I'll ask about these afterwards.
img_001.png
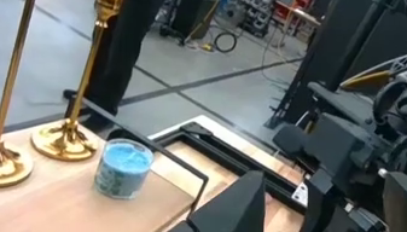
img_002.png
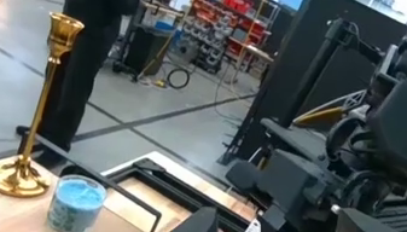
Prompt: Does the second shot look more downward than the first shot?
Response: no

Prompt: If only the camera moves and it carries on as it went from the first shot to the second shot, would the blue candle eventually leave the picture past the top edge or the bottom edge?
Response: the bottom edge

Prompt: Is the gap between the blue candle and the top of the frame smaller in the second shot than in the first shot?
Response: no

